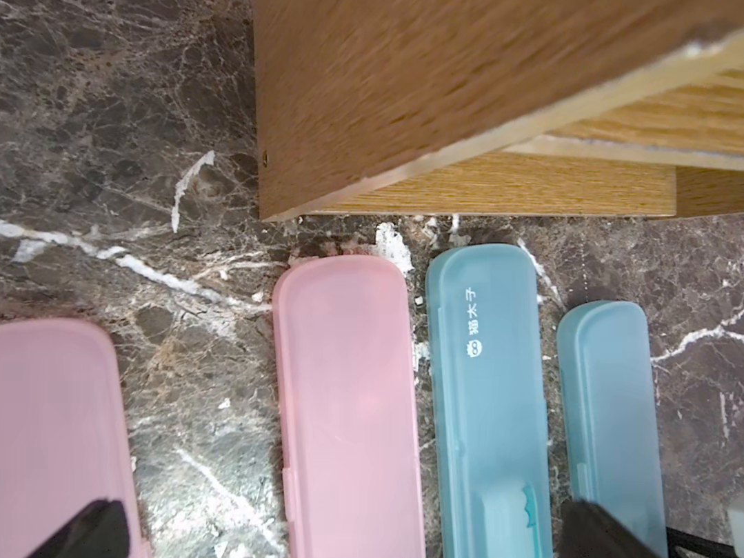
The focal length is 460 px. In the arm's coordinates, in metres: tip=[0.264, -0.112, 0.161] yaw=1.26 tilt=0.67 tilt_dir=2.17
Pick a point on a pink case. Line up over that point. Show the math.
Pink case: pixel (9, 392)
Going straight down, the gripper lands at: (209, 383)
Gap right in the picture ≈ -0.080 m
Gap up in the picture ≈ 0.006 m
Picture right, in the arm's axes = (cos(yaw), sin(yaw)) = (cos(1.26), sin(1.26)) = (0.306, 0.952)
Picture up, in the arm's axes = (-sin(yaw), cos(yaw)) = (-0.952, 0.306)
Move = gap right × picture right + gap up × picture up = -0.080 × (0.306, 0.952) + 0.006 × (-0.952, 0.306) = (-0.030, -0.074) m
Target = tip + move = (0.264, -0.112) + (-0.030, -0.074) = (0.234, -0.186) m
Distance to move = √((-0.030)² + (-0.074)²) = 0.080 m
Lined up before moving (within 0.02 m)? 0.080 ≥ 0.02, so no
